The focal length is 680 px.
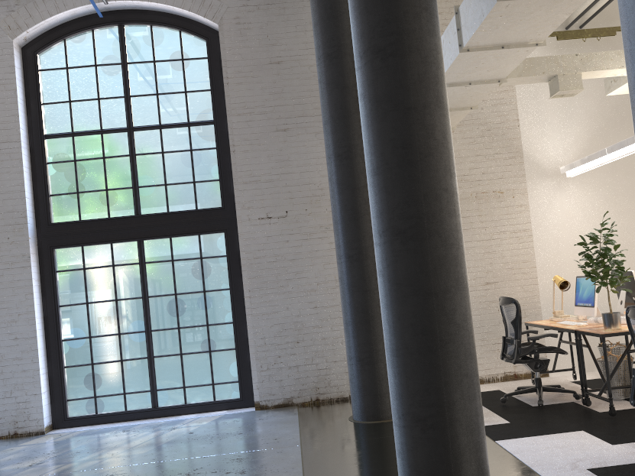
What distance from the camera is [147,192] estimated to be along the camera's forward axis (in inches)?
336

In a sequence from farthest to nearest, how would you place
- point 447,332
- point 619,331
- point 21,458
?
point 21,458 > point 619,331 > point 447,332

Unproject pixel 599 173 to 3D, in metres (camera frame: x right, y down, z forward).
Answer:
(3.54, -0.82, 8.49)

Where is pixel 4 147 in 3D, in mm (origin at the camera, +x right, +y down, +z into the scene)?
(-3755, -1089, 8193)

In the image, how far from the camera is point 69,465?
6.23 metres

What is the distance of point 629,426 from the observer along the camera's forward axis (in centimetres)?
550

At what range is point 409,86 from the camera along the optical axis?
12.5 ft

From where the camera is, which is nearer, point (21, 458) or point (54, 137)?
point (21, 458)

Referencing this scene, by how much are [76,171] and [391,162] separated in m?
5.82

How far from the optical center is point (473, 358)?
3.83m

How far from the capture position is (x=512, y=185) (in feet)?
27.7

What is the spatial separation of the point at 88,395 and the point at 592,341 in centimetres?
626

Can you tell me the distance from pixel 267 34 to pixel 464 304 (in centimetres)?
562

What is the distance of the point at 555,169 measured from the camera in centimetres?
847

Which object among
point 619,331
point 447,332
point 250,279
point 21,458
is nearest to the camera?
point 447,332

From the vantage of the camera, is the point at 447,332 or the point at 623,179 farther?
the point at 623,179

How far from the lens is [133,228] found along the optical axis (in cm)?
845

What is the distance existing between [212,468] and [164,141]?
14.7 feet

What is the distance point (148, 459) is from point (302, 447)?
4.67 feet

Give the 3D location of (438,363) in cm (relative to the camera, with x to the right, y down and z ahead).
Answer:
(67, 69, 372)

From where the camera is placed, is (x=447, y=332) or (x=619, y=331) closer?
(x=447, y=332)

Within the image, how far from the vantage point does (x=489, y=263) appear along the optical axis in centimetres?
834

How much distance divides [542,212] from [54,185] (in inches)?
240
